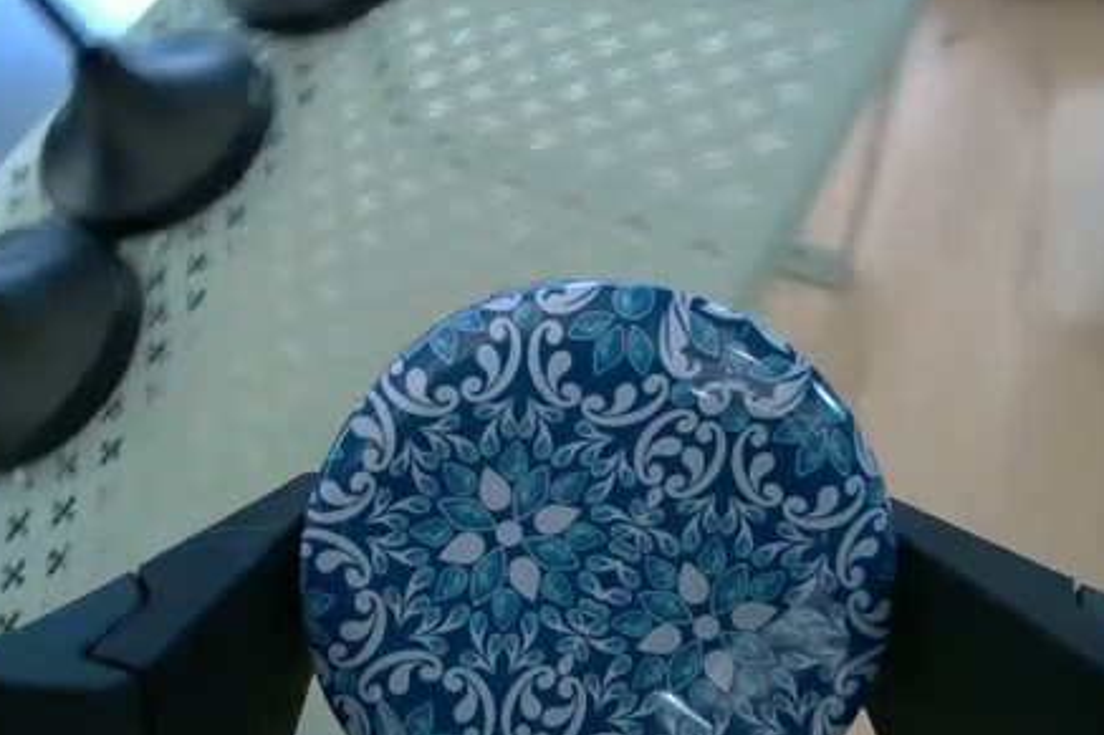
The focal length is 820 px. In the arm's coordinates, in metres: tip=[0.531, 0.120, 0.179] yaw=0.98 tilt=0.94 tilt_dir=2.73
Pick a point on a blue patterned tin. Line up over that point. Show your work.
Blue patterned tin: at (597, 541)
Where the gripper would land: (573, 511)
Error right in the image ≈ 0.007 m
Error up in the image ≈ -0.014 m
Image right, in the arm's axes = (cos(yaw), sin(yaw)) = (cos(0.98), sin(0.98)) = (0.557, 0.830)
Image up, in the arm's axes = (-sin(yaw), cos(yaw)) = (-0.830, 0.557)
Move = error right × image right + error up × image up = 0.007 × (0.557, 0.830) + (-0.014) × (-0.830, 0.557) = (0.016, -0.002) m
Goal = tip + move = (0.531, 0.120) + (0.016, -0.002) = (0.547, 0.118) m
Distance to move = √(0.016² + (-0.002)²) = 0.016 m
Lined up already (within 0.02 m)? 0.016 < 0.02, so yes
